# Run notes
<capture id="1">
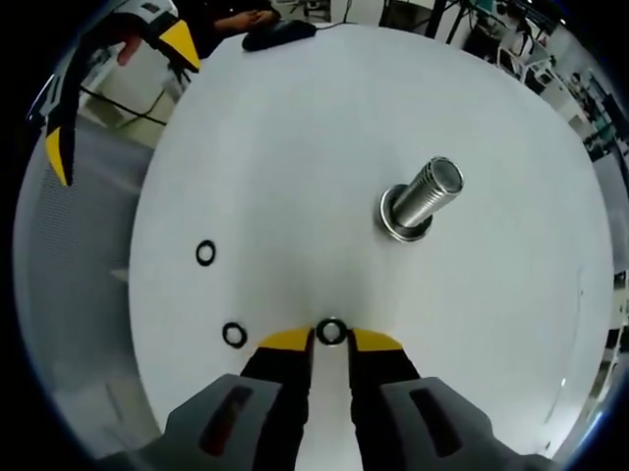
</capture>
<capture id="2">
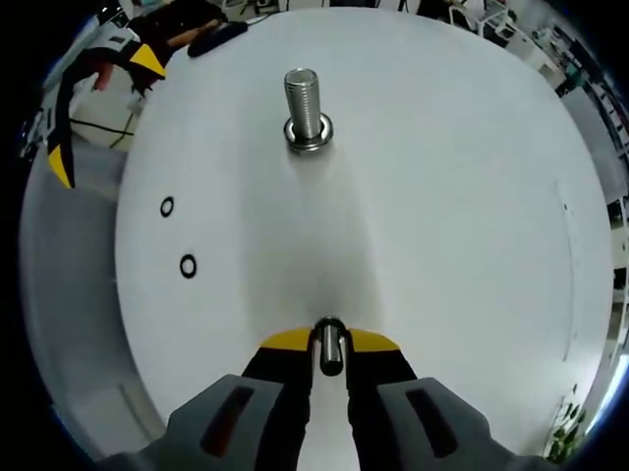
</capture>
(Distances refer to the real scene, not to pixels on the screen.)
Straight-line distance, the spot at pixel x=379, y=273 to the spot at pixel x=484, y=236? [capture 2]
roughly 99 millimeters
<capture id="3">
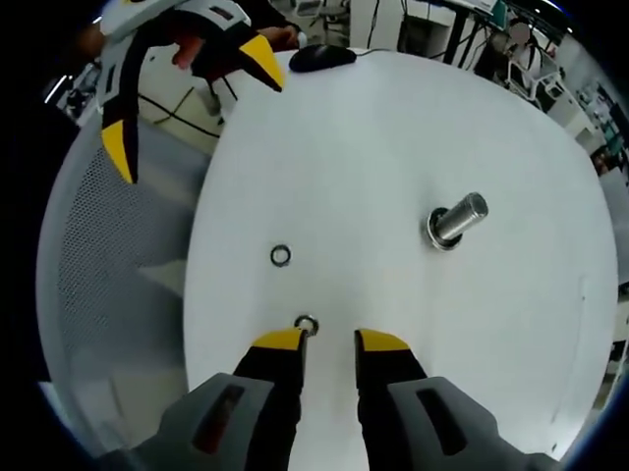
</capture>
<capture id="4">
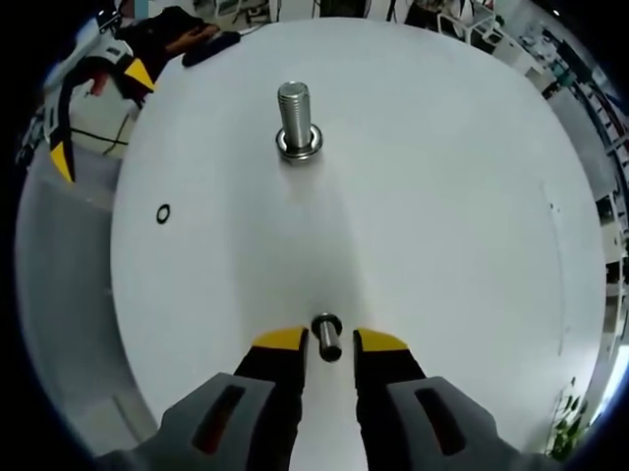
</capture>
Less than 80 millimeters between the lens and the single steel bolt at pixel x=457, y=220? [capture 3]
no
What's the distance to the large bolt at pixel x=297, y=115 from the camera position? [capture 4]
roughly 109 millimeters
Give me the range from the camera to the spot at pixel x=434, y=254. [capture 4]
roughly 146 millimeters
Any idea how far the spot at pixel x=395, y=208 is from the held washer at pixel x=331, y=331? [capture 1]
roughly 83 millimeters
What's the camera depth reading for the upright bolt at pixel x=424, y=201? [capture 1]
roughly 84 millimeters
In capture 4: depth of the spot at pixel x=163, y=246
roughly 144 millimeters
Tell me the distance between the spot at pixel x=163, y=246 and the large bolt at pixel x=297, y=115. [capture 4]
roughly 151 millimeters
